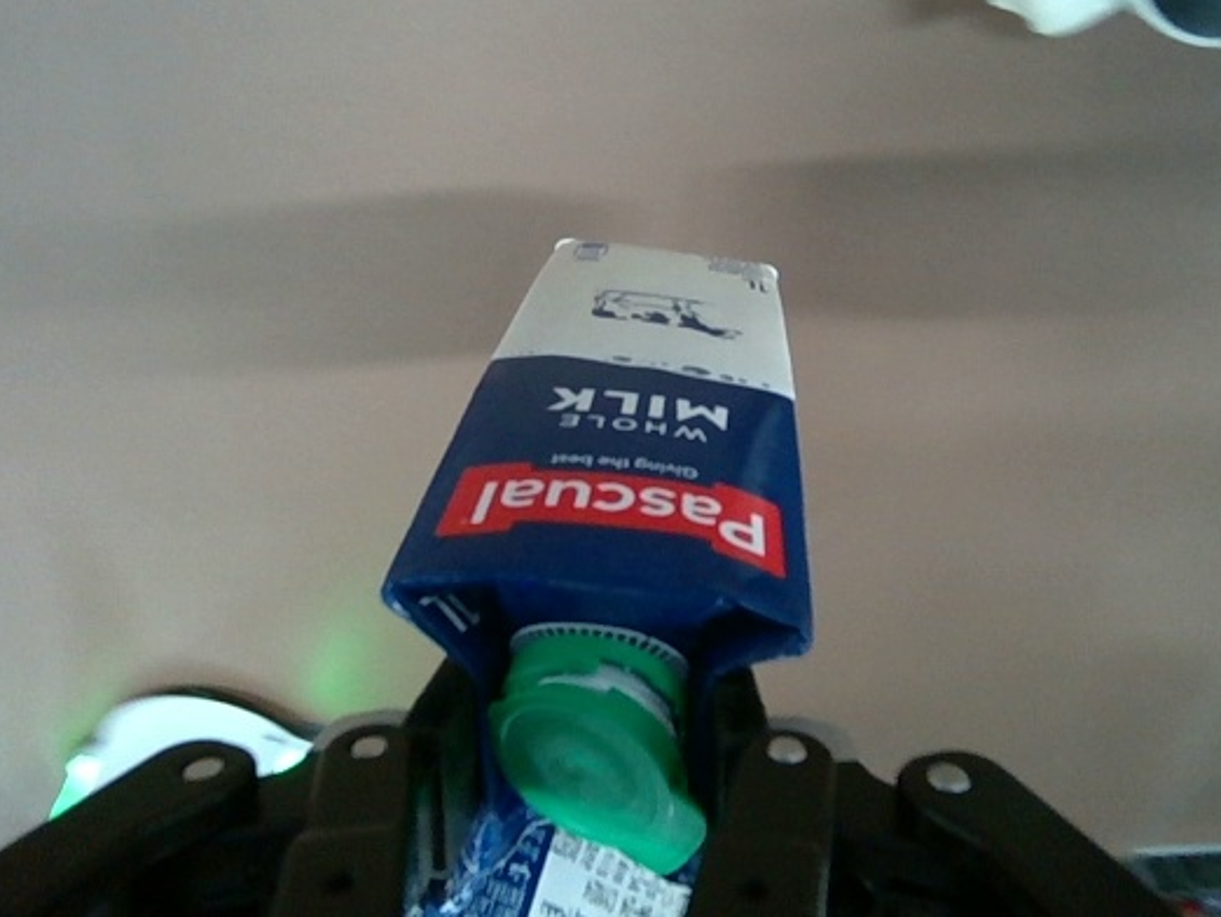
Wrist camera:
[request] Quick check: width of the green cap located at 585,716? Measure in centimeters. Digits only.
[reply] 2.6
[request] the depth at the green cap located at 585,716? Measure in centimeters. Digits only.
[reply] 12.6
